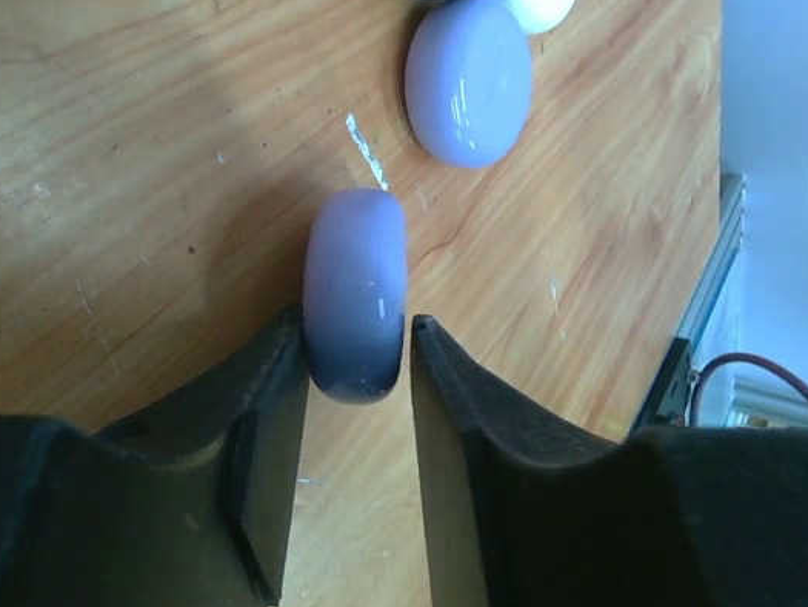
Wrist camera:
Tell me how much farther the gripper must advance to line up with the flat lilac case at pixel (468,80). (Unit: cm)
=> 6 cm
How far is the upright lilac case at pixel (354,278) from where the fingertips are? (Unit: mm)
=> 34 mm
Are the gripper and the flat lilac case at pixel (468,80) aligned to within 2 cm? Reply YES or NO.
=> NO
